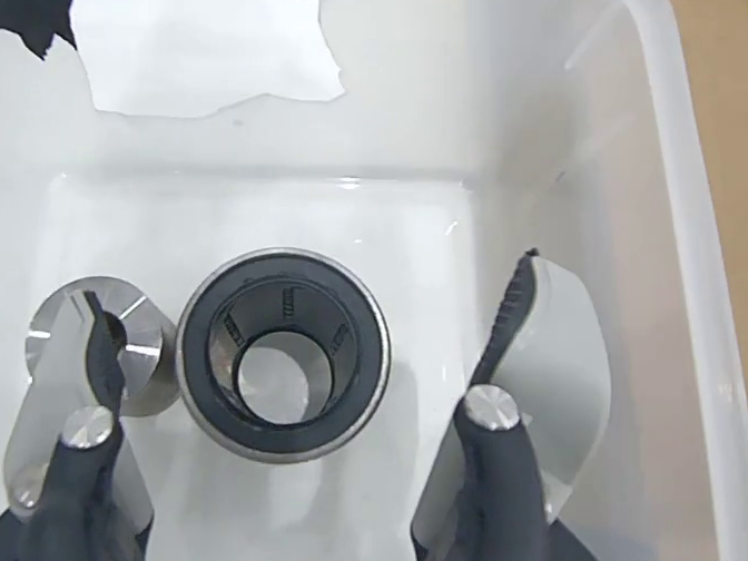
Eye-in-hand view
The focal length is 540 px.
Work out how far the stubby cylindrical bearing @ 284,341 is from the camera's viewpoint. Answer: 197 millimetres
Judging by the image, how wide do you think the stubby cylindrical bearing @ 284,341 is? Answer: 51 millimetres
